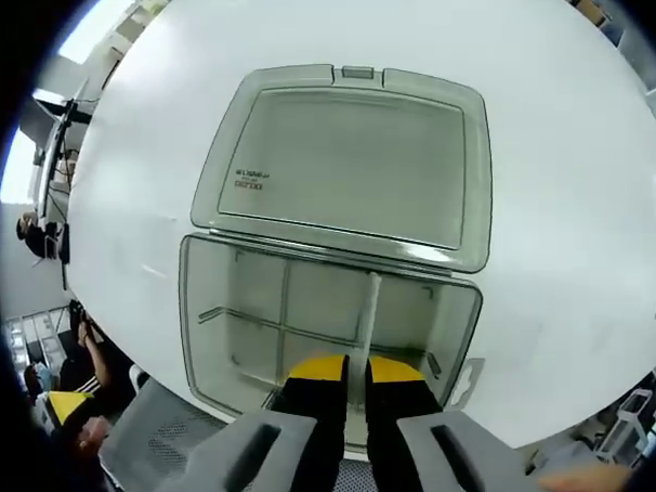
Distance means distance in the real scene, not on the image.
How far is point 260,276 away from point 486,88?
0.767 feet

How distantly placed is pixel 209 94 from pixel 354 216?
19.3 cm

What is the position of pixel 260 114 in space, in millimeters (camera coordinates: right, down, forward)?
(-48, -89, 132)

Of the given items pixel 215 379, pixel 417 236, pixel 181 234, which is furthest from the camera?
pixel 181 234

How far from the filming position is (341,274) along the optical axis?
0.472 ft

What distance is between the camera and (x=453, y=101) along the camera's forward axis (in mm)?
108

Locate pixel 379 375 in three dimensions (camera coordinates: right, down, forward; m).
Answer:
(0.021, 0.055, 0.084)

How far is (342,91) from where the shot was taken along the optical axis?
12.5 centimetres

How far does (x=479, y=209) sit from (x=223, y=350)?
0.206m

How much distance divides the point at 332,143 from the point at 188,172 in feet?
0.436

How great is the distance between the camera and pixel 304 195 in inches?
4.87

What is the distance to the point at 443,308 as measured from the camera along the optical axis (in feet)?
0.431

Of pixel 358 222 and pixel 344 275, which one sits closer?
pixel 358 222

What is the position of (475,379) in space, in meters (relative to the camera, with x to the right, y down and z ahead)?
(0.080, 0.074, 0.090)

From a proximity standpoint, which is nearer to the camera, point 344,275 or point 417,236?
point 417,236

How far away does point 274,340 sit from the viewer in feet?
0.504

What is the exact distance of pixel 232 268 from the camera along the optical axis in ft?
0.519

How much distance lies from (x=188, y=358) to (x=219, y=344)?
36 millimetres

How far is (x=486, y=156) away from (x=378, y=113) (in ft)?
0.230

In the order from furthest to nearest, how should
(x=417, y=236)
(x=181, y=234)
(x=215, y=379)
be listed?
(x=181, y=234)
(x=215, y=379)
(x=417, y=236)

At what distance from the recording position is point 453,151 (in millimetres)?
111

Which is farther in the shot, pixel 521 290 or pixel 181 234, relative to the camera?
pixel 181 234

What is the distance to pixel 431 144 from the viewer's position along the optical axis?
0.116 meters
